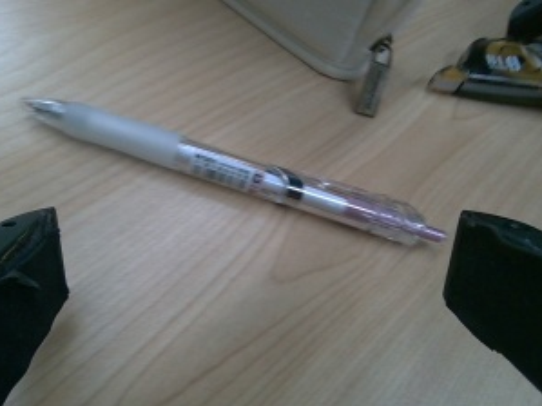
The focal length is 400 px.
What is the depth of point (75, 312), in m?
0.106
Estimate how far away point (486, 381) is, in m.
0.119
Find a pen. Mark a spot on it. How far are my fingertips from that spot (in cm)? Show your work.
Where the fingertips would meet: pixel (249, 224), depth ≈ 11.2 cm
Pen: pixel (229, 169), depth ≈ 12.7 cm
Forward = object depth − fingertip depth = 12.7 − 11.2 = 1.5 cm
Right of the fingertips ≈ -0.5 cm
Down from the fingertips ≈ -1.8 cm
Distance = √(forward² + right² + down²) = √(1.5² + (-0.5)² + (-1.8)²) = 2.4 cm
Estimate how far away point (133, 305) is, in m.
0.110
